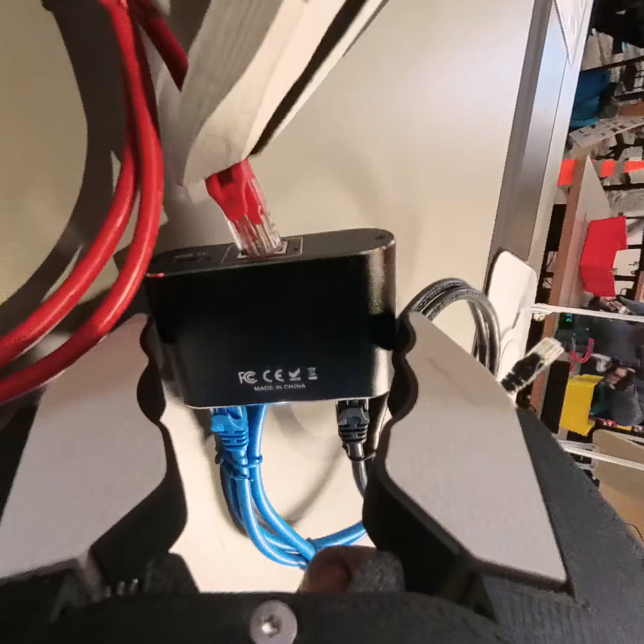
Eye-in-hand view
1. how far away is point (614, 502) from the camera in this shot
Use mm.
Depth: 1705 millimeters.
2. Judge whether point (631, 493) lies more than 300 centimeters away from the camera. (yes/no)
No.
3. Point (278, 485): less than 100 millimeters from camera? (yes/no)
No.
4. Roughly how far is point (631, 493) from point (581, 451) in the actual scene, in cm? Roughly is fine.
Just about 150 centimeters.
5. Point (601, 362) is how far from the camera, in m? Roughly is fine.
Estimated at 1.87 meters.
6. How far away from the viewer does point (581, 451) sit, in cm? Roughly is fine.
About 45 centimeters.
